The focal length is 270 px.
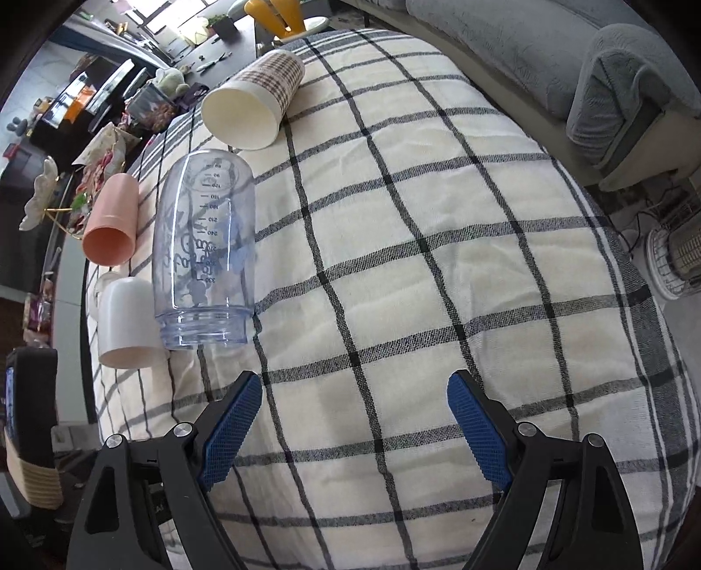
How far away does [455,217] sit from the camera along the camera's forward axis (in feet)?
0.471

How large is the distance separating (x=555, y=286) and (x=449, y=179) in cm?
9.1

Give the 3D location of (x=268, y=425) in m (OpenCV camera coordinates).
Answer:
(-0.055, 0.078, 0.154)

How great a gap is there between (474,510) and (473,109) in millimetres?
270

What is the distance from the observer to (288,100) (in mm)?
177

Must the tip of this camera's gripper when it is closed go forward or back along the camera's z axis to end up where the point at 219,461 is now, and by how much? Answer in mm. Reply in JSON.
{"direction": "back", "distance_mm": 62}

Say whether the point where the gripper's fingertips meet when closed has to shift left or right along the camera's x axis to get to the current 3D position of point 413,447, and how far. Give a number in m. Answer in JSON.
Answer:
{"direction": "right", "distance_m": 0.031}

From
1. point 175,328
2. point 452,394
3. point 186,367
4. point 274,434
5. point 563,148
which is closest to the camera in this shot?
point 452,394

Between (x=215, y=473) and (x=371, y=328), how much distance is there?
10.6 centimetres

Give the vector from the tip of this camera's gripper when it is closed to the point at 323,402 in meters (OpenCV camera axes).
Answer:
(-0.019, 0.021, 0.018)

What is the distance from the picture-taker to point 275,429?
15.2cm

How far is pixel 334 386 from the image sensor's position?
0.483 feet

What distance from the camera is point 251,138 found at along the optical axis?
0.615ft

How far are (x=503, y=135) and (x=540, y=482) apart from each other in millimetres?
198

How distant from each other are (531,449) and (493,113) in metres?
0.212

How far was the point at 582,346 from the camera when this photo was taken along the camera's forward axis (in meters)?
0.110

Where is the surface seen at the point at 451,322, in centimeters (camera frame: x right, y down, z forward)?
(5.1, 1.0, 13.6)

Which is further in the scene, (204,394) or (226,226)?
(204,394)

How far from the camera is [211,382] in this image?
0.171m

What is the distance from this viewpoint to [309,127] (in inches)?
7.42

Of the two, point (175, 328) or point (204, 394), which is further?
point (204, 394)

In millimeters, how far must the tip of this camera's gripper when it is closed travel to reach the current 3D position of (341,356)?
22

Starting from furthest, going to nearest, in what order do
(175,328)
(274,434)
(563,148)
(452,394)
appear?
1. (563,148)
2. (274,434)
3. (175,328)
4. (452,394)

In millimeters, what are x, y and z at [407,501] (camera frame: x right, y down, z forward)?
(30, 115, 122)

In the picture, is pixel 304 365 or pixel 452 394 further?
pixel 304 365

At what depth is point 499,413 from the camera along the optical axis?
0.254ft

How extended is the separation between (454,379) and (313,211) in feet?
0.437
